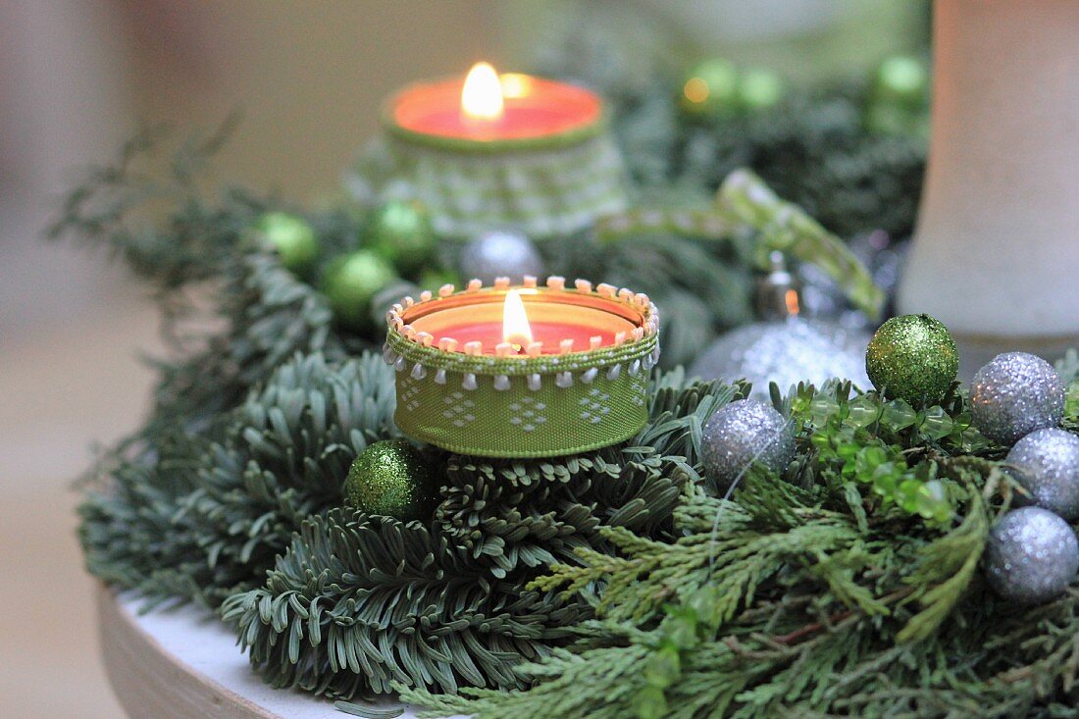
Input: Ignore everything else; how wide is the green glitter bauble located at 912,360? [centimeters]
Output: Approximately 1.4 cm.
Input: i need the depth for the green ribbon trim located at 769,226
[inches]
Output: About 14.3 in.
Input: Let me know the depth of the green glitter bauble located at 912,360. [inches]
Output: About 11.0 in.
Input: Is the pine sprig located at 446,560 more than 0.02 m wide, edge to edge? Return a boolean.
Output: True
